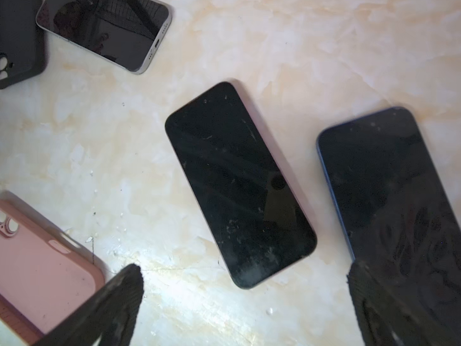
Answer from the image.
If the bare phone at column 103, row 19 should be pushed toward the purple-cased phone at column 239, row 184, do the fingers go on its left or right side in the camera image?
[A] left [B] right
Answer:
[A] left
Which sits closer to the frame's right border: the blue-cased phone at column 403, row 217 or the bare phone at column 103, row 19?
[A] the bare phone [B] the blue-cased phone
Answer:
[B] the blue-cased phone
If the camera image were flipped horizontally, on which side of the purple-cased phone at column 239, row 184 would the blue-cased phone at column 403, row 217 appear, right or left?
[A] left [B] right
Answer:
[A] left
By the rule that equal-sized things look smaller with distance, which of two equal-sized objects at these positions would seem smallest, the blue-cased phone at column 403, row 217 or the bare phone at column 103, row 19?
[A] the bare phone [B] the blue-cased phone
Answer:
[A] the bare phone
